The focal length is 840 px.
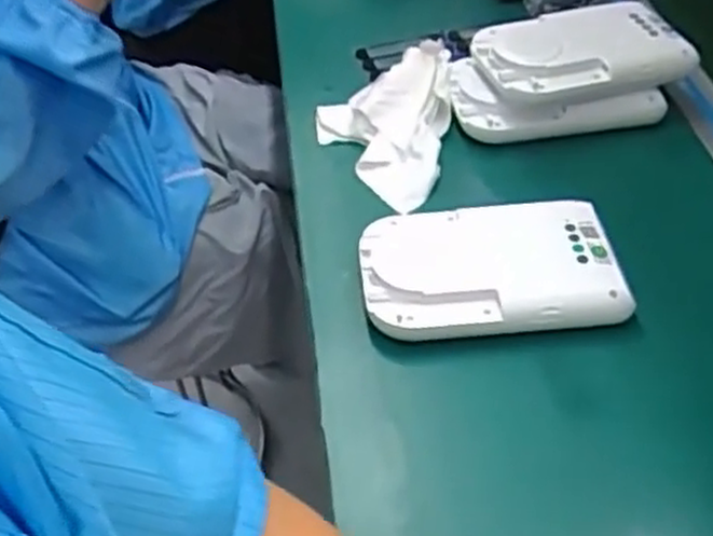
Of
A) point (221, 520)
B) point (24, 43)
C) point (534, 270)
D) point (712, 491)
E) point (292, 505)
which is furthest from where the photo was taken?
point (24, 43)

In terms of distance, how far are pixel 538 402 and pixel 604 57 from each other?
270mm

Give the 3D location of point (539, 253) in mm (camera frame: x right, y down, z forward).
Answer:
(109, -8, 493)

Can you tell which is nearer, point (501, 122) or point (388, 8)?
point (501, 122)

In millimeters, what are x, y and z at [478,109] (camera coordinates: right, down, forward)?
(89, -116, 608)

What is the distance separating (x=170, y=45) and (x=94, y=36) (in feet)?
1.973

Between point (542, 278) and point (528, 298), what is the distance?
0.015 metres

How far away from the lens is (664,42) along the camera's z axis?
607 mm

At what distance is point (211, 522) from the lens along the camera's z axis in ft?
0.864

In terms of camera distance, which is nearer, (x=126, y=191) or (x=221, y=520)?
(x=221, y=520)

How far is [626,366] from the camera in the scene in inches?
18.50

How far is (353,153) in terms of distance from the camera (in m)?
0.612

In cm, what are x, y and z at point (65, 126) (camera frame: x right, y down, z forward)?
(-21.6, -10.5, 62.1)

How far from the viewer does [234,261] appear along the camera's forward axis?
2.807 feet

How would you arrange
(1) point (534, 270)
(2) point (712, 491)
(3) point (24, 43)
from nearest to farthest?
(2) point (712, 491), (1) point (534, 270), (3) point (24, 43)

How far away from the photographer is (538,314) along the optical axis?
18.89 inches

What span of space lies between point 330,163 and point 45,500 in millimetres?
420

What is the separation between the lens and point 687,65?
1.982ft

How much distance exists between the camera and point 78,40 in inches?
23.21

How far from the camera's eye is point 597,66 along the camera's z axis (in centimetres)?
58.3

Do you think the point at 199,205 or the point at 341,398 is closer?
the point at 341,398

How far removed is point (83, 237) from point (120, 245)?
0.034m

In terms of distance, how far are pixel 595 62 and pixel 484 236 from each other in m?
0.172
